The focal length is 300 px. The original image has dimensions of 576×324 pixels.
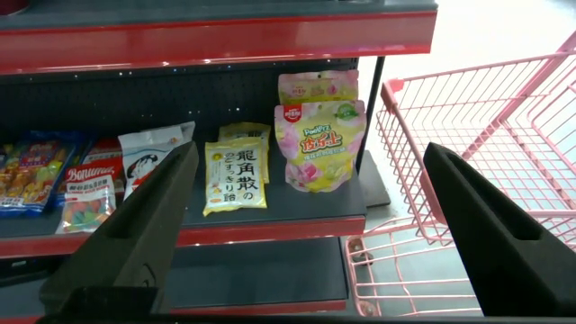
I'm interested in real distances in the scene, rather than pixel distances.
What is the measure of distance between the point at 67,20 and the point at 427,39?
34.5cm

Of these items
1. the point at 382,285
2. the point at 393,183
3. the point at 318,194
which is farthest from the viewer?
the point at 393,183

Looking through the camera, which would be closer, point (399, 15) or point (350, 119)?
point (399, 15)

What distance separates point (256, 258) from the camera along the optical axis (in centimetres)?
96.9

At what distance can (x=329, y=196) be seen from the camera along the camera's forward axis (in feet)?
2.11

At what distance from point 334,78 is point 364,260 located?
0.72 meters

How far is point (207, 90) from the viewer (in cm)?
70.5

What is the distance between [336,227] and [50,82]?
72.4 centimetres

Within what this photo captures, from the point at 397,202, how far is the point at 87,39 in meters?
1.17

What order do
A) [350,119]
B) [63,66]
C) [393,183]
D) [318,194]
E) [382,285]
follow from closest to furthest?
[63,66]
[350,119]
[318,194]
[382,285]
[393,183]

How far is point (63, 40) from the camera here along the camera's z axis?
0.894ft

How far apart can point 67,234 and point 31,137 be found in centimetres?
31.3

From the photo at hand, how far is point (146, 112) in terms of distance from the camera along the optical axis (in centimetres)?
74.1

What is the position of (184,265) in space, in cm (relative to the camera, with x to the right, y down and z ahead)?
(-31.9, 33.2, 94.9)

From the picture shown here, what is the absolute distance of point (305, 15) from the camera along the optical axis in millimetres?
276

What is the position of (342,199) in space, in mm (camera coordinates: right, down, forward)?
(127, 81, 640)

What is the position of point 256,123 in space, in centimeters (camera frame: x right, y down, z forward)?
(-6.8, -9.7, 74.3)

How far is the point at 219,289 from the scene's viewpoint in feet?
2.97

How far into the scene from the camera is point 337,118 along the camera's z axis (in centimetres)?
54.4

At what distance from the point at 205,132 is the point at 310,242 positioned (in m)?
0.52

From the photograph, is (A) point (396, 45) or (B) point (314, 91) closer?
(A) point (396, 45)

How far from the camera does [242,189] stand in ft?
2.05

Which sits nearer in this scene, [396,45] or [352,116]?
[396,45]
